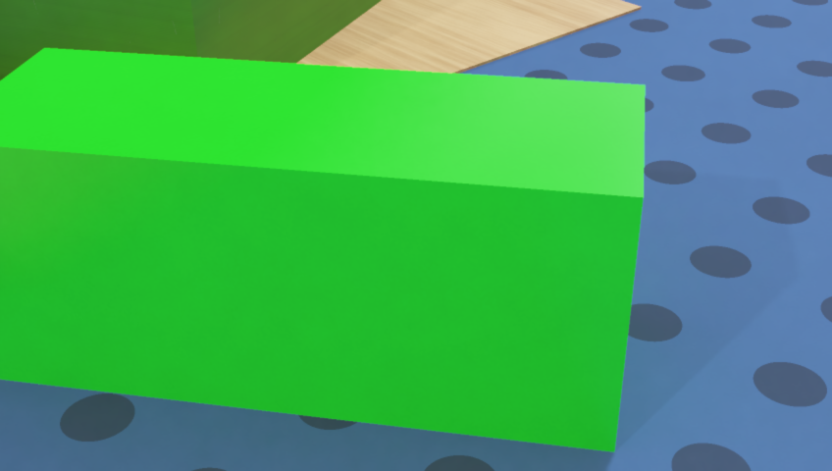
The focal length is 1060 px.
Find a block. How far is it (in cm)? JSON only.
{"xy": [323, 239], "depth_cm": 19.9}
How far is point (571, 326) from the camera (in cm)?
19.8
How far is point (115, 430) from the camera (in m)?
0.219
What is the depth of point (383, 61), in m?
0.389
